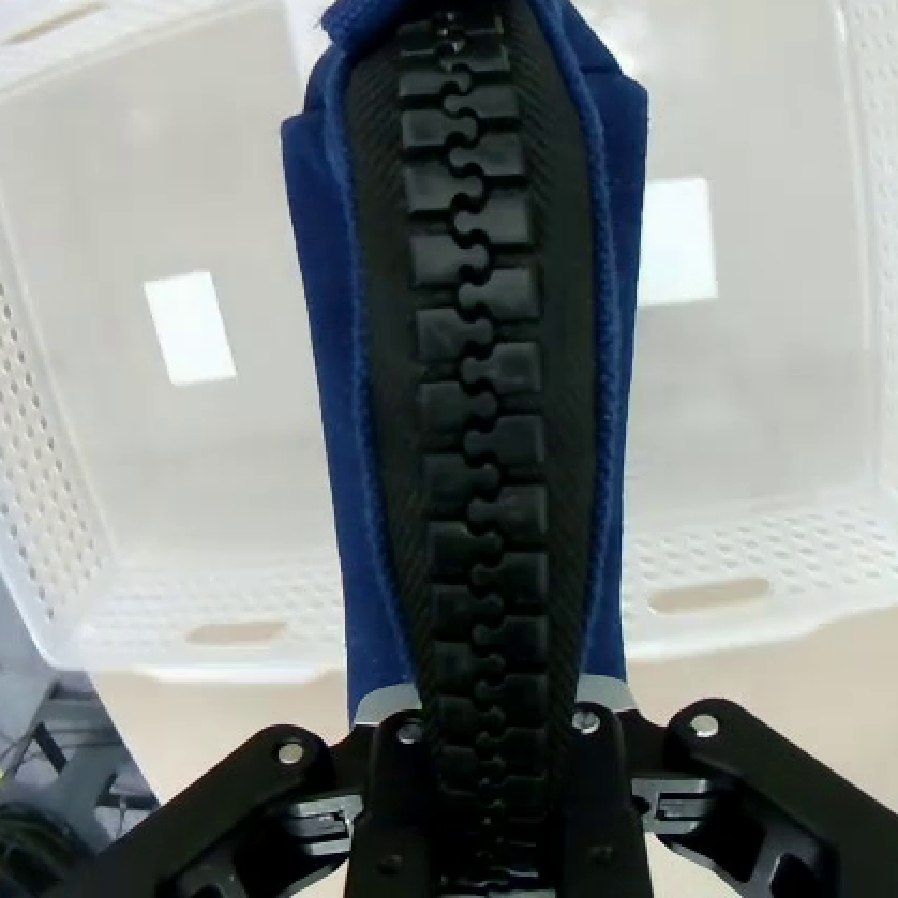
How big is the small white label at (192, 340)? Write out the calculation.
True size ≈ 5.1 cm
Endpoints: (176, 276), (203, 382)
Size in the image = √((203 - 176)² + (382 - 276)²) = 109 px
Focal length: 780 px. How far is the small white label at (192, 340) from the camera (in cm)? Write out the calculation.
Distance = focal length · true size / size in the image = 780 · 5.1 / 109 = 36.5 cm
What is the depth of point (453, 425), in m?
0.076
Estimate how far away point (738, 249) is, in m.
0.305
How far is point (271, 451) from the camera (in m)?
0.362
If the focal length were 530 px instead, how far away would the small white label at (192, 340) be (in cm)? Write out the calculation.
Distance = focal length · true size / size in the image = 530 · 5.1 / 109 = 24.8 cm
